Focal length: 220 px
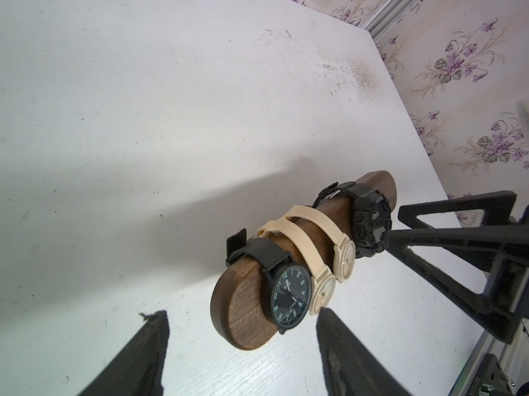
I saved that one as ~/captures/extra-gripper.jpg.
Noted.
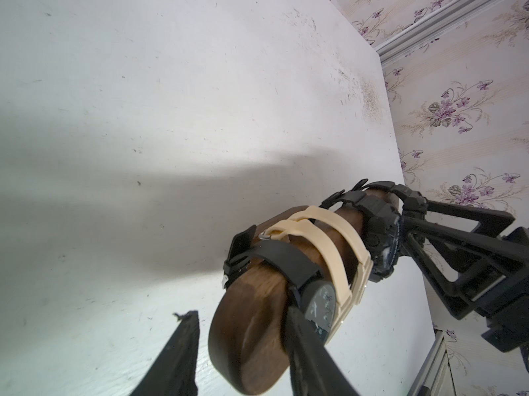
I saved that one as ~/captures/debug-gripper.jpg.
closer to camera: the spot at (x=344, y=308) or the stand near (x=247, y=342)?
the stand near (x=247, y=342)

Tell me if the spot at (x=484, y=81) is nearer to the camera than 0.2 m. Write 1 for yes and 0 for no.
0

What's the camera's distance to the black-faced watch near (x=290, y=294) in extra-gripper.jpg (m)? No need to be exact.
approximately 0.15 m

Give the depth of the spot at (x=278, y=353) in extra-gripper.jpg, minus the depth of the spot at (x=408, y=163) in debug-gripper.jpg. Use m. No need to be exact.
-0.45 m

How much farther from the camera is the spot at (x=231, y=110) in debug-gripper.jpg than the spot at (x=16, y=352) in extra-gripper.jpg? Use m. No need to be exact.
0.09 m

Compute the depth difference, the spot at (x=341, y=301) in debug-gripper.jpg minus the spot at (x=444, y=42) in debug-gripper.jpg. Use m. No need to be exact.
approximately -0.49 m

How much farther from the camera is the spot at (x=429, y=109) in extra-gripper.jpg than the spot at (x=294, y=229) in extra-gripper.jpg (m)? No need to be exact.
approximately 0.47 m

